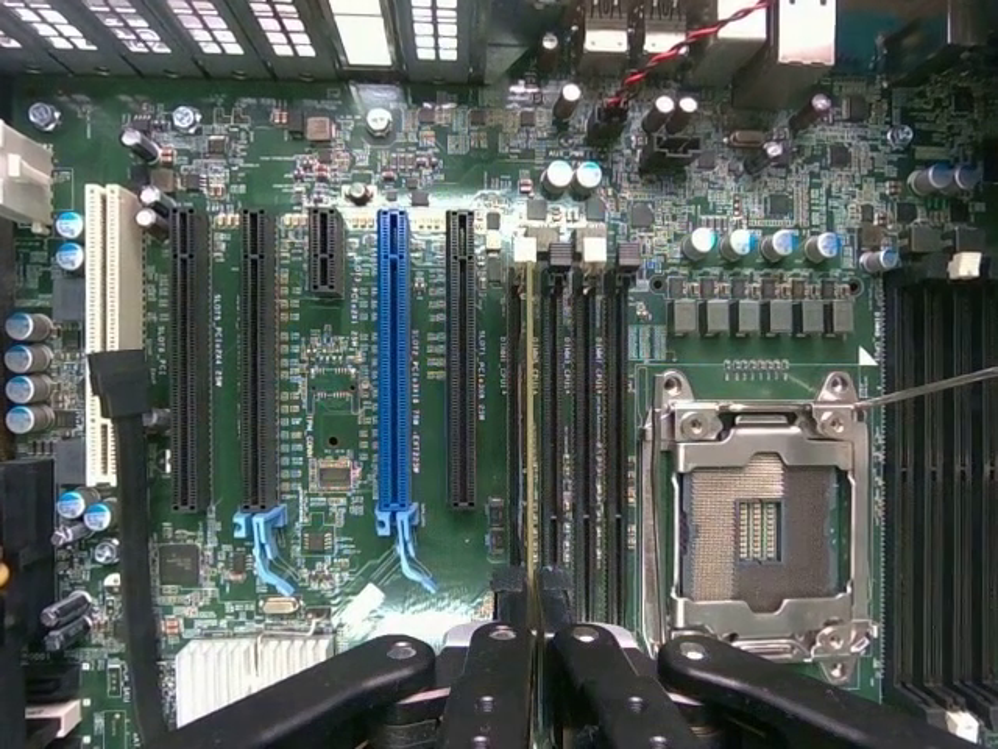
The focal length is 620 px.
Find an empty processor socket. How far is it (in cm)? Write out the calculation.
Position in the image: (766, 523)
Endpoints: (673, 527), (868, 525)
Size in pixels = √((868 − 673)² + (527 − 525)²) = 195 px
Actual size ≈ 6.7 cm
Distance = focal length × actual size / size in pixels = 620 × 6.7 / 195 = 21.3 cm
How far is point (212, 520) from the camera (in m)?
0.19
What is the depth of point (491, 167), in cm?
19.5
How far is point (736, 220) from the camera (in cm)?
20.1
